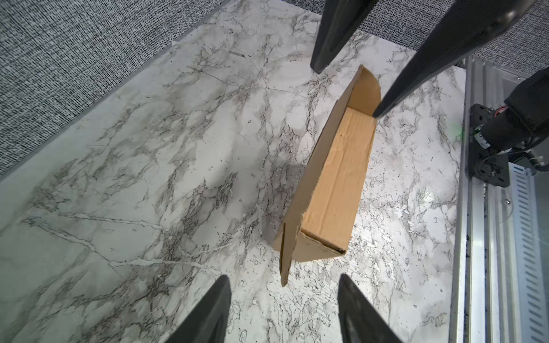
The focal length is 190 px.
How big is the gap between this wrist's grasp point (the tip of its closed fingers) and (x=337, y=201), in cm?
8.2

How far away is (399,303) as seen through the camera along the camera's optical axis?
0.890ft

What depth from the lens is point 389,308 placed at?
26.8cm

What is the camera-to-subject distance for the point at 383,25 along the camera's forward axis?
0.58 m

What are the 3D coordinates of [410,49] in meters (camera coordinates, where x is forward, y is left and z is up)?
(0.538, -0.363, 0.330)

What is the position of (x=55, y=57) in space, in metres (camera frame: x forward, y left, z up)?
(0.329, 0.386, 0.188)

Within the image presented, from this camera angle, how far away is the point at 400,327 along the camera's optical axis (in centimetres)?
26.0

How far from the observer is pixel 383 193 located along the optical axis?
1.123 feet

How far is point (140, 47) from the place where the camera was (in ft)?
1.43

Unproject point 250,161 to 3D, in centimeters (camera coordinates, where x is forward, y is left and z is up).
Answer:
(34.7, 5.5, 2.1)

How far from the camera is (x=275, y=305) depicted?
258mm

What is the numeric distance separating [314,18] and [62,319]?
30.36 inches

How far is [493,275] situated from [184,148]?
541 mm

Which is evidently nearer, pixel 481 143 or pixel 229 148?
pixel 229 148

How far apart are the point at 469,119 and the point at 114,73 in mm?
790

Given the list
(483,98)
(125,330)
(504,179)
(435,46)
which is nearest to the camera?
(435,46)

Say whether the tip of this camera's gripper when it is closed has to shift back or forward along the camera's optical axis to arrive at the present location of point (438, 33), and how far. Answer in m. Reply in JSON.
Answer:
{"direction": "back", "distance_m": 0.018}

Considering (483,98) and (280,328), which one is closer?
(280,328)

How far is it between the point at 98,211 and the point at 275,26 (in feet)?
1.84

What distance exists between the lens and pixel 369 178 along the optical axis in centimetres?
35.3

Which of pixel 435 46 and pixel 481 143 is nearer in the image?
pixel 435 46

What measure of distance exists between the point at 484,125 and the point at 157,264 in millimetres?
636

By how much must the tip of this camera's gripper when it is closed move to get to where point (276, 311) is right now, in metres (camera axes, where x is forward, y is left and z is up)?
(0.161, 0.005, -0.120)

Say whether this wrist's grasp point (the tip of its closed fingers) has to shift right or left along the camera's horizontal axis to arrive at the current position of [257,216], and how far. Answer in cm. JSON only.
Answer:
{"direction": "left", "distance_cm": 3.7}

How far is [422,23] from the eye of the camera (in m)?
0.54

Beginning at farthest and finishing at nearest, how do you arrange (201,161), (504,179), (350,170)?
(504,179) > (201,161) > (350,170)

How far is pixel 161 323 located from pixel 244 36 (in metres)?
0.57
